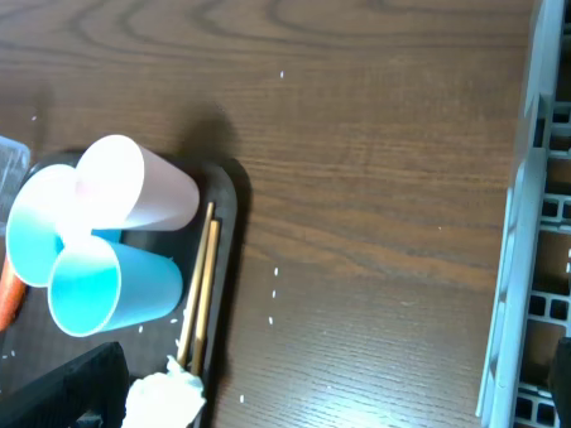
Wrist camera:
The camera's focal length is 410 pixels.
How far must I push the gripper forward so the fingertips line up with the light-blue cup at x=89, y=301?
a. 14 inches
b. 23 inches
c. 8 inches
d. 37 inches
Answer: c.
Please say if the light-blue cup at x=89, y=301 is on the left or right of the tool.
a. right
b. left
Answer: b.
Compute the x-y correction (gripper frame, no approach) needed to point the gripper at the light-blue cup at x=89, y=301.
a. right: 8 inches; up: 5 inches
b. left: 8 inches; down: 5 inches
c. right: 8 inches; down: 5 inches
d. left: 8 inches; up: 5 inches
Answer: b.
